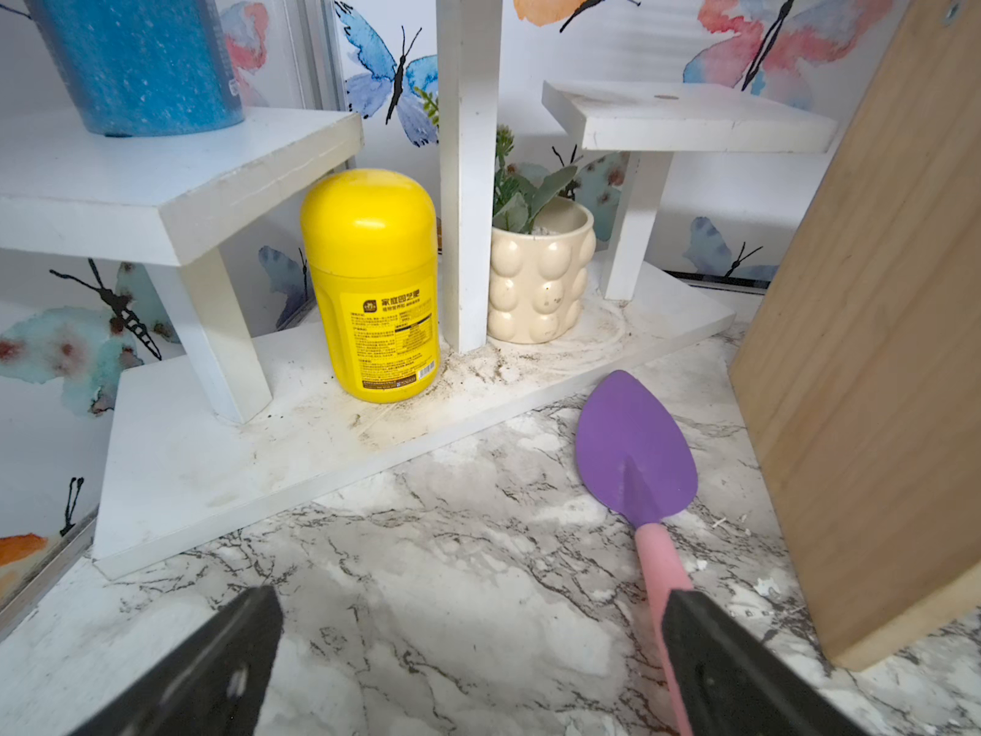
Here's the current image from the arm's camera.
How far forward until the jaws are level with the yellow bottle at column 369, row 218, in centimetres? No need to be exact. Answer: Roughly 15 cm.
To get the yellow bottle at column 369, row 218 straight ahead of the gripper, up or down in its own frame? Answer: The gripper should go up.
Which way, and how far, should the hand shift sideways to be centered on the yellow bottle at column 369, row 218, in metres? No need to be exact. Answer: It's 0.05 m left.
